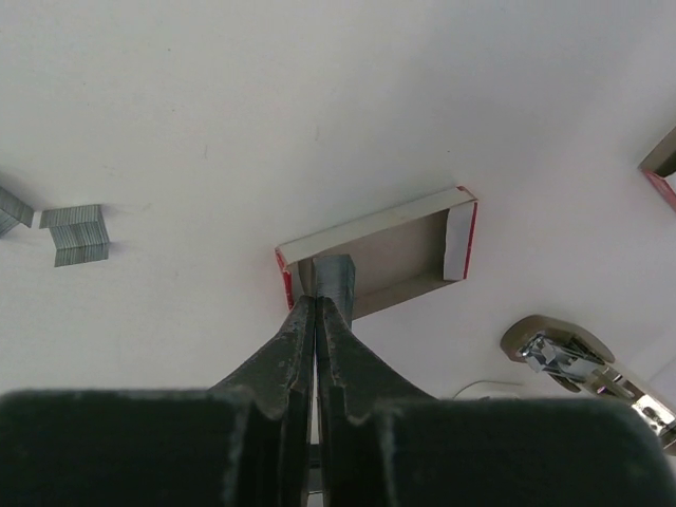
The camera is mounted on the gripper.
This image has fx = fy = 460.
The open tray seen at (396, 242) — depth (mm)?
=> 156 mm
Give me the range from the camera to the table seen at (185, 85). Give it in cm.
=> 10.4 cm
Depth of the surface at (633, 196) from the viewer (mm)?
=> 201 mm
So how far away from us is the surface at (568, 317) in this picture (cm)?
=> 25.1 cm
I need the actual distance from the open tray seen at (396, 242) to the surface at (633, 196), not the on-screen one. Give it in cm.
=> 11.9 cm
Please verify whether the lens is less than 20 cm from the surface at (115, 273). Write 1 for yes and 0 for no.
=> 1
